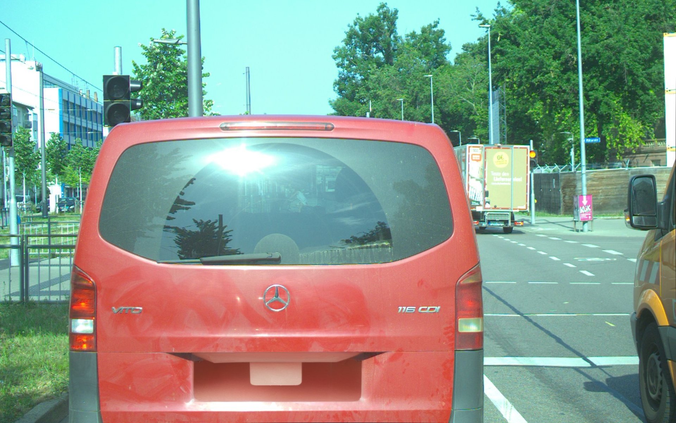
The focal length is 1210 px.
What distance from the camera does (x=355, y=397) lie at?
197 inches

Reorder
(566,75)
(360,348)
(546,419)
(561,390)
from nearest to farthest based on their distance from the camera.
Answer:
(360,348) < (546,419) < (561,390) < (566,75)

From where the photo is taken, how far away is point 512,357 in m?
11.2

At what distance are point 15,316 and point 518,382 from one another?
6.45 meters

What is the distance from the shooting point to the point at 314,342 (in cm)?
497

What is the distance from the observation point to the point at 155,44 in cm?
3494

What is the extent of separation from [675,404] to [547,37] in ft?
222

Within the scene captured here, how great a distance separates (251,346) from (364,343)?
47 cm

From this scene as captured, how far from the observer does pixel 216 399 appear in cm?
500

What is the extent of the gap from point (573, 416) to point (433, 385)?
362cm

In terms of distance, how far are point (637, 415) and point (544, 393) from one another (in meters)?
1.01

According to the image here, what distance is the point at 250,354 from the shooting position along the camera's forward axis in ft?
16.3

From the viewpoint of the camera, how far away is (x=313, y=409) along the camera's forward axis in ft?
16.3

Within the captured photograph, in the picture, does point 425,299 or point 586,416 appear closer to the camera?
point 425,299

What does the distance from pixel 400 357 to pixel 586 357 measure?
272 inches

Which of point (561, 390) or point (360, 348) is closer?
point (360, 348)

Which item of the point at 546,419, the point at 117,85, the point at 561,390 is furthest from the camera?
the point at 117,85

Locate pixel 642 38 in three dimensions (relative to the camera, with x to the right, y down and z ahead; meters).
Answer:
(18.34, -10.02, 72.19)

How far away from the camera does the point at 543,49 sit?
7321 centimetres

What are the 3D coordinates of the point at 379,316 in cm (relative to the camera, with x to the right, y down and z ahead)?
(18, 45, 498)

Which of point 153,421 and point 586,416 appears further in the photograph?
point 586,416

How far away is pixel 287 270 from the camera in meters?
4.96

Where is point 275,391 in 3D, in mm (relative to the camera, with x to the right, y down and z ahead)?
(-246, 740, 4890)
